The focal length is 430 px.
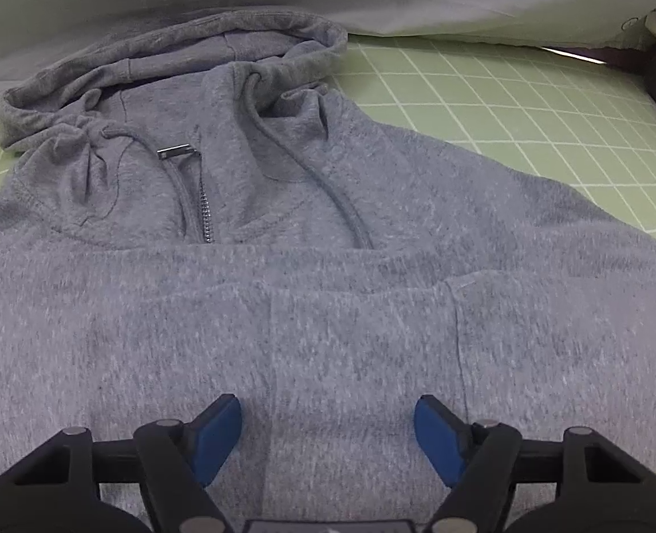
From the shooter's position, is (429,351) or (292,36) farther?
(292,36)

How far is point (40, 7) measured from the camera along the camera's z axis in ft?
0.787

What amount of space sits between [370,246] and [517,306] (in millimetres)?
74

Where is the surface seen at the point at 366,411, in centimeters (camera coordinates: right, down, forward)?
(1.4, 5.2, 14.6)

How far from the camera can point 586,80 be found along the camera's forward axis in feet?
1.272

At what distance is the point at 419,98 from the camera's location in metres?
0.305

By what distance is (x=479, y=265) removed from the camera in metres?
0.194

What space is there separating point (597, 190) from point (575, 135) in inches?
2.74

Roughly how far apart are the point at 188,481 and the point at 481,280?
0.150m

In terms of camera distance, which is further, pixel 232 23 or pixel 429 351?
pixel 232 23

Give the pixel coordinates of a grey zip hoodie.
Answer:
(329, 299)

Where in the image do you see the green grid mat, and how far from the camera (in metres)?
(529, 116), 0.313 metres

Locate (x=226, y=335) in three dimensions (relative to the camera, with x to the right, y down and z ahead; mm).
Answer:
(-41, 28, 169)

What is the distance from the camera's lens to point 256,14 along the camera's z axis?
0.971ft

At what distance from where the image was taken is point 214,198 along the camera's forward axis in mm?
202

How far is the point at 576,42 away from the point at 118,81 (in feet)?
1.521

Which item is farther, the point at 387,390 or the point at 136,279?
the point at 136,279

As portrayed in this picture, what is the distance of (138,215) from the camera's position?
202 mm

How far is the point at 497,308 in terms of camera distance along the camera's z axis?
17.4cm
